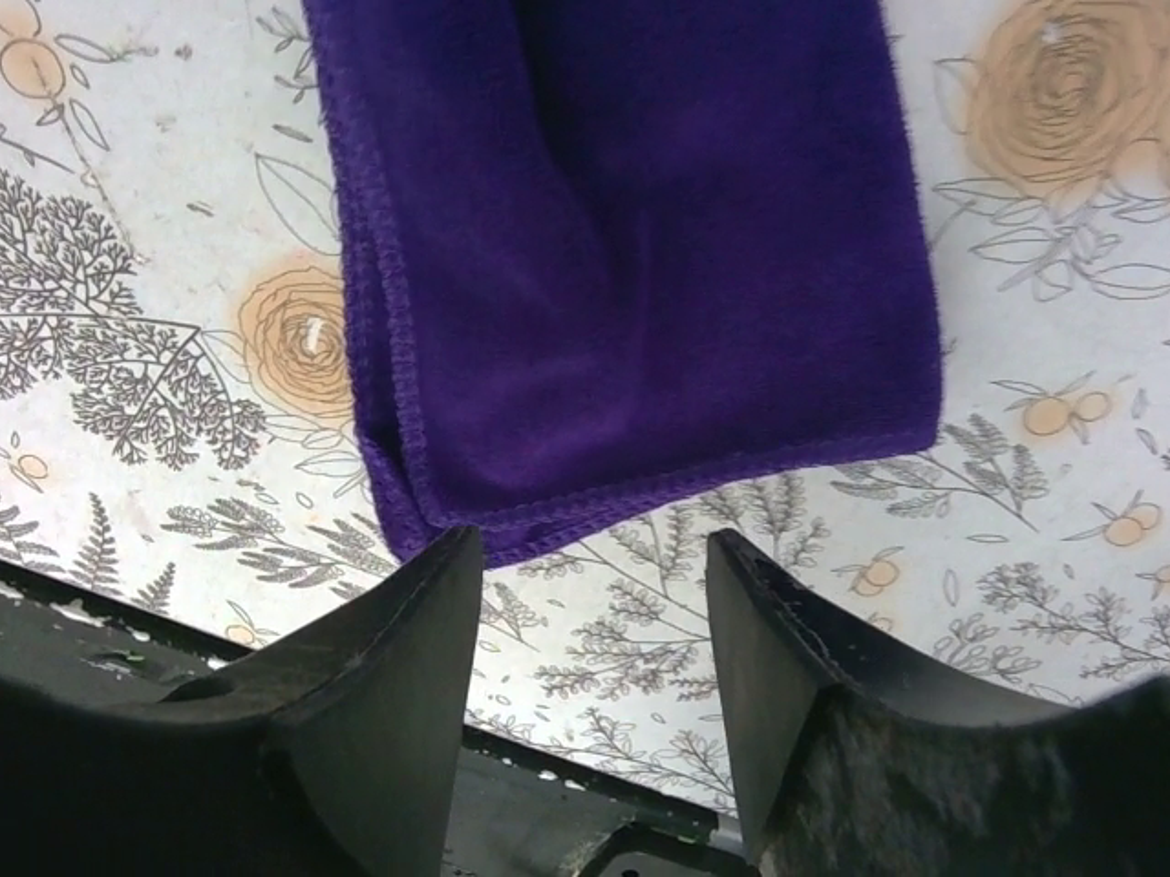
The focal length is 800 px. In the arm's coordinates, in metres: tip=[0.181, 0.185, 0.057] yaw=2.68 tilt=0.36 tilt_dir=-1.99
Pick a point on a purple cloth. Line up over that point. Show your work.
Purple cloth: pixel (644, 318)
Spot straight below the gripper: (595, 430)
Error right in the image ≈ 0.011 m
Error up in the image ≈ 0.027 m
Image right, in the arm's axes = (cos(yaw), sin(yaw)) = (cos(2.68), sin(2.68)) = (-0.895, 0.445)
Image up, in the arm's axes = (-sin(yaw), cos(yaw)) = (-0.445, -0.895)
Move = error right × image right + error up × image up = 0.011 × (-0.895, 0.445) + 0.027 × (-0.445, -0.895) = (-0.022, -0.019) m
Target = tip + move = (0.181, 0.185) + (-0.022, -0.019) = (0.159, 0.166) m
Length of the move = √((-0.022)² + (-0.019)²) = 0.029 m
Lined up before the move (within 0.02 m)? 0.029 ≥ 0.02, so no
